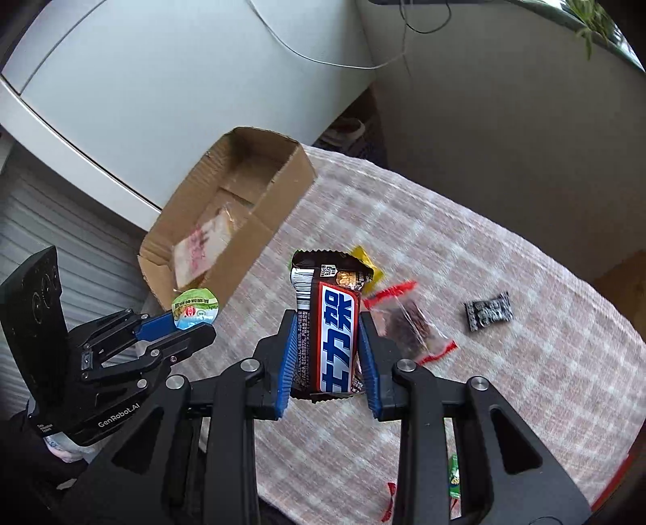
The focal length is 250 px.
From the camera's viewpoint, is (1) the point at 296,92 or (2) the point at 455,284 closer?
(2) the point at 455,284

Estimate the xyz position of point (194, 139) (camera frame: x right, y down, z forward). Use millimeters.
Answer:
(-207, -185, 326)

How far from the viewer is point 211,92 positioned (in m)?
0.301

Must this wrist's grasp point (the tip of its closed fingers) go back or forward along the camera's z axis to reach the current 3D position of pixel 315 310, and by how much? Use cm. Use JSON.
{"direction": "back", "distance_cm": 1.8}

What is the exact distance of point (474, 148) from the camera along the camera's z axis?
21.66 inches

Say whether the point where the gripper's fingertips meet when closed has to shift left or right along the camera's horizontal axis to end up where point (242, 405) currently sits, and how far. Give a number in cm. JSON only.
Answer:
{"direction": "left", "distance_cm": 2.4}

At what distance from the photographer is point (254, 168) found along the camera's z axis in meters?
0.368

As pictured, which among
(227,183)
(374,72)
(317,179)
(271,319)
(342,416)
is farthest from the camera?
(374,72)

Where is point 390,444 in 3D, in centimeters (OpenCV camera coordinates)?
(6.3, 18.1, 18.2)

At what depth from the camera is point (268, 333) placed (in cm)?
26.4

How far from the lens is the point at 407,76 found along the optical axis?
0.494 metres

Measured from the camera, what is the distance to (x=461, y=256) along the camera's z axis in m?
0.228

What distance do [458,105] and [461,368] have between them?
1.933 feet

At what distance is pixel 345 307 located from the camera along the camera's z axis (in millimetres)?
113

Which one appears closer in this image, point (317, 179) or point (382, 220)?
point (382, 220)

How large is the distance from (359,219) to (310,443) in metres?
0.252

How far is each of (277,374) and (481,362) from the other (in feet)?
0.678

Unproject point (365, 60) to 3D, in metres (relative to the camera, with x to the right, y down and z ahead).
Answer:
(0.110, -0.513, 0.501)

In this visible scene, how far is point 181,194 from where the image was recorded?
0.338 meters

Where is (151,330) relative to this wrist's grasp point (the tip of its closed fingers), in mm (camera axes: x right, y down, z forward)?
(-139, 23, 28)

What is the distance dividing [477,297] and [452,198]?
72.1cm

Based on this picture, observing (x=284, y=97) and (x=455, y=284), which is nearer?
(x=455, y=284)

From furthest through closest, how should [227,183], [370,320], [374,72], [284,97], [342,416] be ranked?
[374,72], [284,97], [227,183], [342,416], [370,320]

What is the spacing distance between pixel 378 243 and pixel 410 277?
52 mm

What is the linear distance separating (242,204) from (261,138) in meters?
0.102

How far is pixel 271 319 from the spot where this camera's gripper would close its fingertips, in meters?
0.158

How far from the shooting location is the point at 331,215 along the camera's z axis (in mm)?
295
